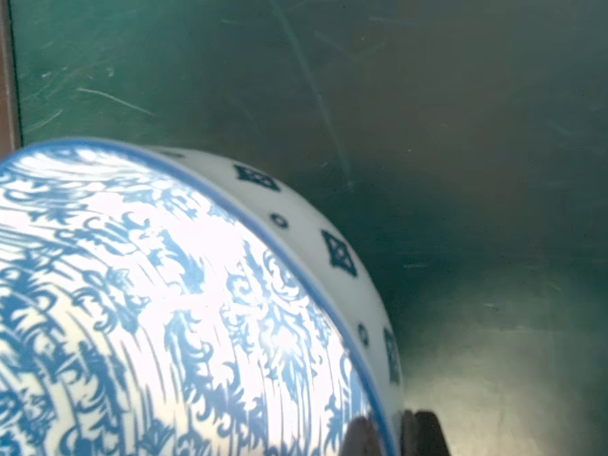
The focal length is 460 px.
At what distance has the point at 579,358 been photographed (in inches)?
4.56

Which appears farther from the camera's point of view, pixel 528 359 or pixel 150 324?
pixel 150 324

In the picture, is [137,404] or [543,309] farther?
[137,404]

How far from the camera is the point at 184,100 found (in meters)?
0.178

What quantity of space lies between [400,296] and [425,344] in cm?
1.5

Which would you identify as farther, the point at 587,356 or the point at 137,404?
the point at 137,404

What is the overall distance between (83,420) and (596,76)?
17.1cm

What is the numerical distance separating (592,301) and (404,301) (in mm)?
53

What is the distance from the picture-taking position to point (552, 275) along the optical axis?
4.63 inches

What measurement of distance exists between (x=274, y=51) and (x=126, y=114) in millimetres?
71

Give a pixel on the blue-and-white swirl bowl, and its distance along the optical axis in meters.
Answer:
(160, 353), 0.147 meters

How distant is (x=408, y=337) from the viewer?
0.140 meters

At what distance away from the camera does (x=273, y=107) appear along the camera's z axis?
0.158 m

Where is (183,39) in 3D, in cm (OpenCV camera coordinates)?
(-4.4, -6.7, 17.6)

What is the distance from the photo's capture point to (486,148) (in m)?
0.124

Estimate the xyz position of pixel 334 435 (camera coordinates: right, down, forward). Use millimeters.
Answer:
(9, 47, 116)

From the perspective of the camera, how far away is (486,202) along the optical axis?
0.125m

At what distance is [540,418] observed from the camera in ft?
0.401
